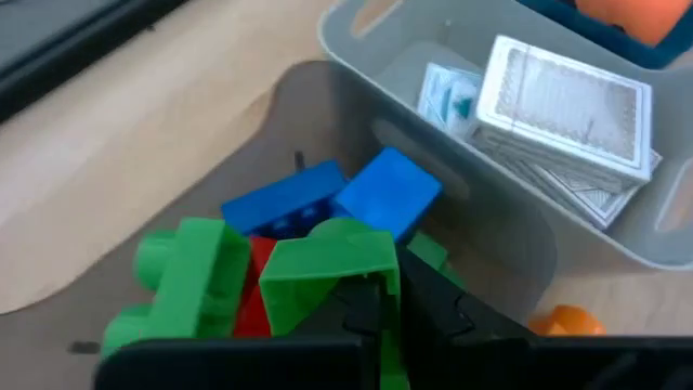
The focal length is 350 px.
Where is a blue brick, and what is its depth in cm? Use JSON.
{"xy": [391, 193], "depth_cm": 15.1}
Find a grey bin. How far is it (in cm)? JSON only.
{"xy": [441, 31], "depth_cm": 26.3}
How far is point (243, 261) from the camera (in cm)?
15.5
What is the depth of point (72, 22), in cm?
26.1
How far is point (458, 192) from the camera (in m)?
0.17
